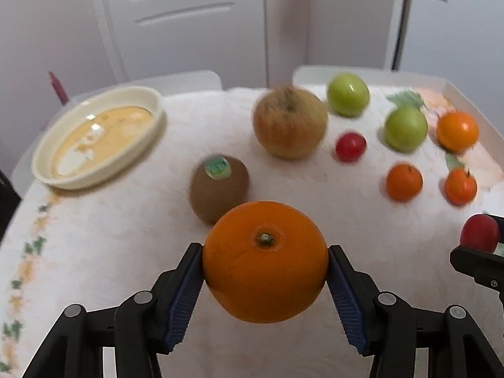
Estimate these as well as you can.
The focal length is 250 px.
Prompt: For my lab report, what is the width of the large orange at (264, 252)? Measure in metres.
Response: About 0.051 m

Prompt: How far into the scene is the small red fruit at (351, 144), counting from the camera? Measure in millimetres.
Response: About 233 mm

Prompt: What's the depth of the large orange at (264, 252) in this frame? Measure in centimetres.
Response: About 9.1 cm

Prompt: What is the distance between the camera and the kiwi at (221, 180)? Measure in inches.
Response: About 7.4 in

